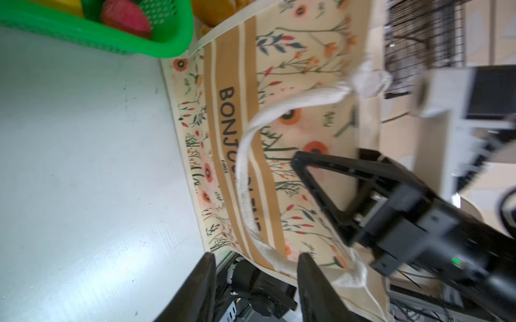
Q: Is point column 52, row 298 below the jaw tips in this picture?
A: Yes.
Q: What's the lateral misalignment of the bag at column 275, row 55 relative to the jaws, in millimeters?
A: Right: 23 millimeters.
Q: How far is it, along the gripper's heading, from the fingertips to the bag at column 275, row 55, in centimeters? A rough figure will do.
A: 18 centimeters.
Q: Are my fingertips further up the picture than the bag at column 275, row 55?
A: No.
